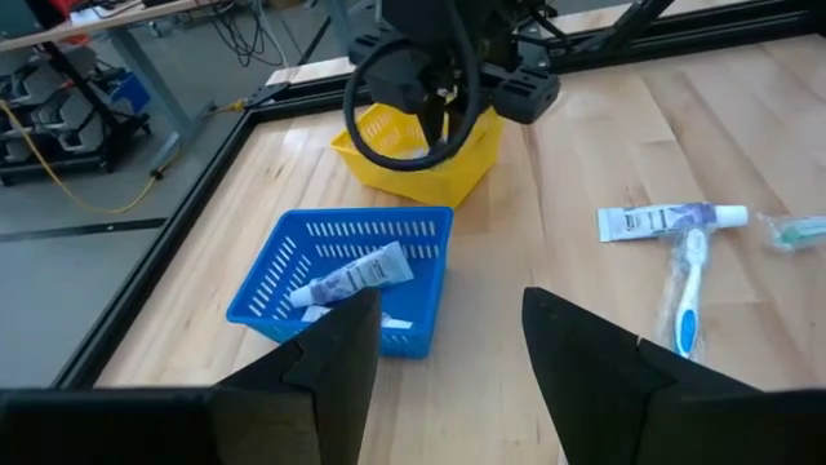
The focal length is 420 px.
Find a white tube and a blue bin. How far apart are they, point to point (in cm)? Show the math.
White tube: pixel (377, 270), depth: about 34.4 cm
Blue bin: pixel (319, 239), depth: about 37.6 cm
Difference across the image: about 6.1 cm
Depth difference = 37.6 - 34.4 = 3.2 cm
Total distance = sqrt(difference across the image^2 + depth difference^2) = sqrt(6.1^2 + 3.2^2) = 6.9 cm
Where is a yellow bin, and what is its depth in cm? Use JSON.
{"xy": [436, 186], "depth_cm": 38.1}
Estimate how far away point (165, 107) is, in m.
2.505
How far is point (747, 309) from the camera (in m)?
0.276
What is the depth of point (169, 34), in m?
4.193
